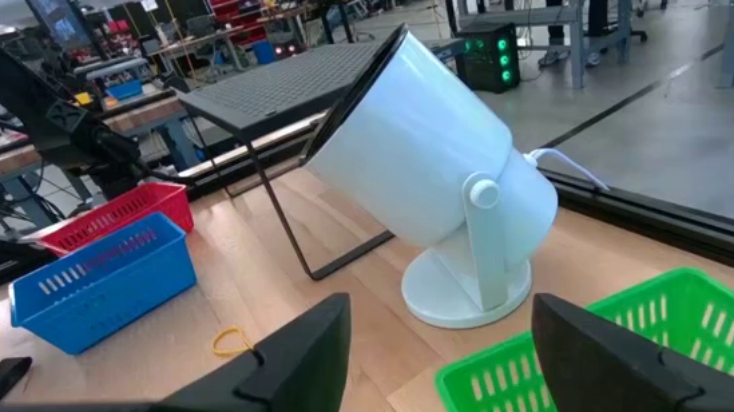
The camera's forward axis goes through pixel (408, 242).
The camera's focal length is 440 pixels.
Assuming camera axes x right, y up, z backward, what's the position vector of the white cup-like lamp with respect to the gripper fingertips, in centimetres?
[-0.8, 6.6, -12.7]
